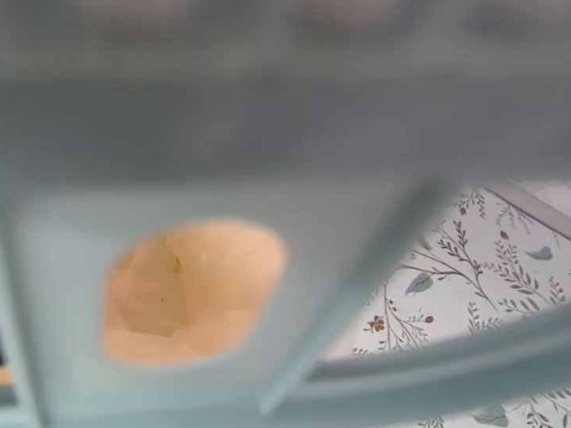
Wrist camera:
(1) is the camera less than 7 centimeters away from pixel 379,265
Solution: Yes.
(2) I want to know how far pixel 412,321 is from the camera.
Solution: 54.6 centimeters.
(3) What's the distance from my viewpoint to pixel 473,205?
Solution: 62.0 centimeters.
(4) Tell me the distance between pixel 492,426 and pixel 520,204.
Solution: 21.8 centimeters.
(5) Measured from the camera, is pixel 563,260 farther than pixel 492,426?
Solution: Yes.
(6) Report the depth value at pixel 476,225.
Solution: 61.0 centimeters.
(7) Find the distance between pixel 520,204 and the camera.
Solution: 63.9 centimeters.
